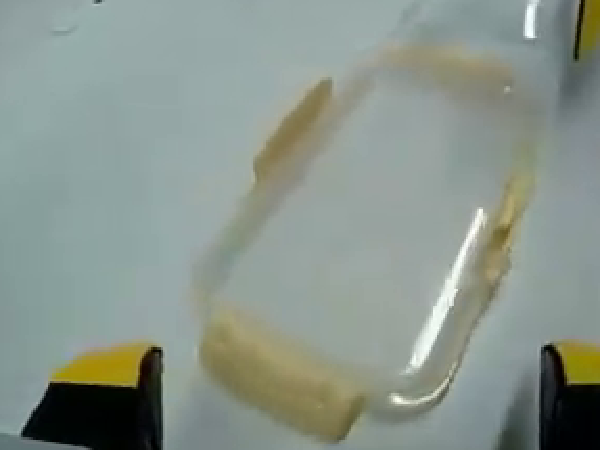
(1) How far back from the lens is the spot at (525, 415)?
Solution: 13.2 cm
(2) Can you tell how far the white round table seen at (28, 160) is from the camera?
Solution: 26.3 cm
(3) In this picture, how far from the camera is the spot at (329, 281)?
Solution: 17.8 cm
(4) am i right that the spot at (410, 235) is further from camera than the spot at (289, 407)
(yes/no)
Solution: yes
